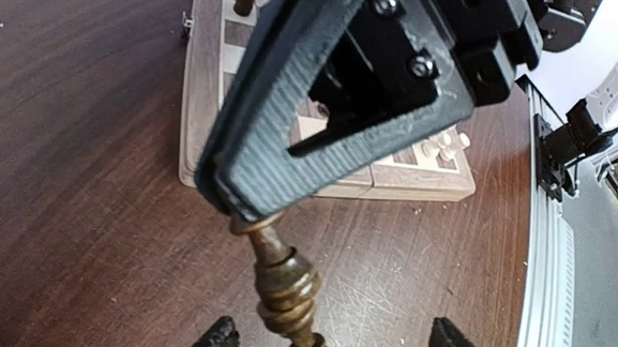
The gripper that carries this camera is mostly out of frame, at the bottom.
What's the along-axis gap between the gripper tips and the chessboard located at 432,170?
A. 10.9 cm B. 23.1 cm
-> B.
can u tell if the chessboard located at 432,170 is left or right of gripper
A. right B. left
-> A.
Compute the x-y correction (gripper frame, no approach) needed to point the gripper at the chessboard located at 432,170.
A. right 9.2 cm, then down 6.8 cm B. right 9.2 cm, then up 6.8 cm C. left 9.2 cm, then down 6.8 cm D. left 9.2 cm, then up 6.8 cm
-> A.
